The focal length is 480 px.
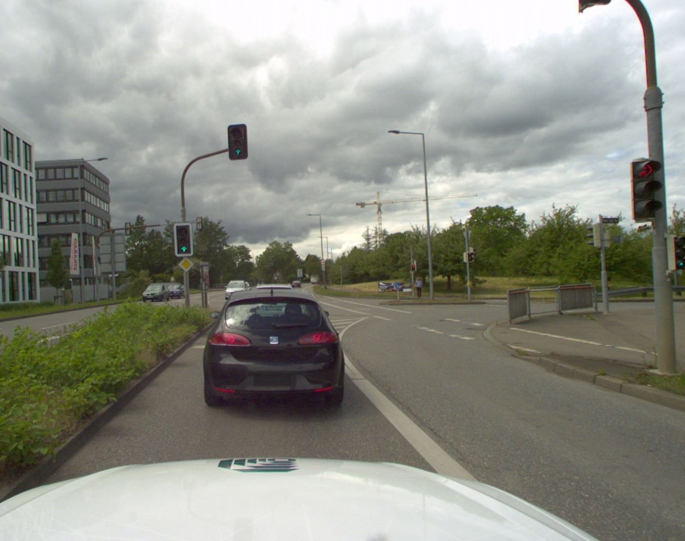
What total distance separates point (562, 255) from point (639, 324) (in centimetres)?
3573

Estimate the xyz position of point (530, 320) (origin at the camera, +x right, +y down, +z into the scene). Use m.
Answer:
(5.86, 1.61, 16.98)

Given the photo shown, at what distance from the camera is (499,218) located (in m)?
65.3

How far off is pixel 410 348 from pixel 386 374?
10.7ft

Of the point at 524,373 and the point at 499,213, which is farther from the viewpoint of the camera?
the point at 499,213

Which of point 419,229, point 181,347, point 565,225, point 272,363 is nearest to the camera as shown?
point 272,363

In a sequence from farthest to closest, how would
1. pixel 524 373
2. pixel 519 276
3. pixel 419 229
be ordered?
pixel 519 276 → pixel 419 229 → pixel 524 373

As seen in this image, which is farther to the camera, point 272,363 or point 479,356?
point 479,356

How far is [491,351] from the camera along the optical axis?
10670 millimetres

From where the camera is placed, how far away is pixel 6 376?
518 cm

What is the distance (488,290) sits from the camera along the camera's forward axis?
159 ft

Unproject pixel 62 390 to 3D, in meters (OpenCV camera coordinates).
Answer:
(-3.14, 1.33, 4.80)

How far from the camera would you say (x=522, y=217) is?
2613 inches

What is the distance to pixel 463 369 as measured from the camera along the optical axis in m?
8.59

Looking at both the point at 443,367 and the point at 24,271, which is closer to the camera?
the point at 443,367

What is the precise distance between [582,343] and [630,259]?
3696 centimetres

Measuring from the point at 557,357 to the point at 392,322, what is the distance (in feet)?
29.2

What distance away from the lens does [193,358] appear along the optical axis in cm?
905

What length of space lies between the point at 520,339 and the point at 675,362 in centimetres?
360

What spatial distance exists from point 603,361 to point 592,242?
39.4 ft

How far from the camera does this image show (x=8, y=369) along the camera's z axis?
534 cm

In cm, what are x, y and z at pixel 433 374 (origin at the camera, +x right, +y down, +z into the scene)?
(136, 165, 802)

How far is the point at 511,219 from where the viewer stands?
64347mm
